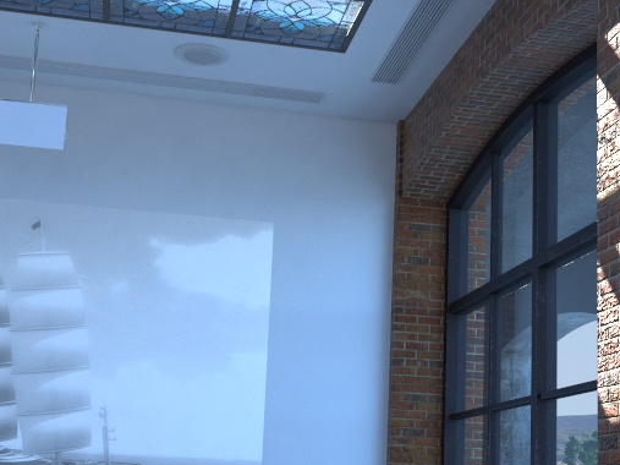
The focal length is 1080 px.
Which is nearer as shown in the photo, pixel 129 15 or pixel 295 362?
pixel 129 15

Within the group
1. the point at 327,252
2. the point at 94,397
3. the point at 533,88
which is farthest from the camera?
the point at 327,252

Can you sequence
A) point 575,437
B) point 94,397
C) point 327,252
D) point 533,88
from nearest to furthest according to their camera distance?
point 575,437, point 533,88, point 94,397, point 327,252

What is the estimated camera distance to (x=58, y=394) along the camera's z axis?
7.74 metres

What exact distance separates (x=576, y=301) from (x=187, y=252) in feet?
10.5

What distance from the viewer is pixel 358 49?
24.0 ft

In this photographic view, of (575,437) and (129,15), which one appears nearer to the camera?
(575,437)

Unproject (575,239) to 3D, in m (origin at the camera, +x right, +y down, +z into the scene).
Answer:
(1.47, 0.04, 5.97)

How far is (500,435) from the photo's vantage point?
7027 millimetres

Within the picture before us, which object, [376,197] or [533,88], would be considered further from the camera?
[376,197]

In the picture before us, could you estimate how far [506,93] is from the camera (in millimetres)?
6869

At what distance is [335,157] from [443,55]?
4.90 feet

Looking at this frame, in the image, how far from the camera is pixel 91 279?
7.96 meters

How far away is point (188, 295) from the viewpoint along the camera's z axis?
317 inches

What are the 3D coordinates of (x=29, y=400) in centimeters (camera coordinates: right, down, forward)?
(-198, 119, 769)

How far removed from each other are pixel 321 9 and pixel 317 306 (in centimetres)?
239

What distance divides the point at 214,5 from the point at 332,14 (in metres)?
0.72

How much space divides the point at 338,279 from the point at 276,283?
473 millimetres

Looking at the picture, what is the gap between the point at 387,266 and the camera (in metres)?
8.38

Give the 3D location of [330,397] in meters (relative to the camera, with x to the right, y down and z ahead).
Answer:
(0.16, 1.23, 8.07)

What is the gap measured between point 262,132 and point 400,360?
205cm

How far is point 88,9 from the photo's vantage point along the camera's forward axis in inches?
275

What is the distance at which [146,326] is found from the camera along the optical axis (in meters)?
7.95
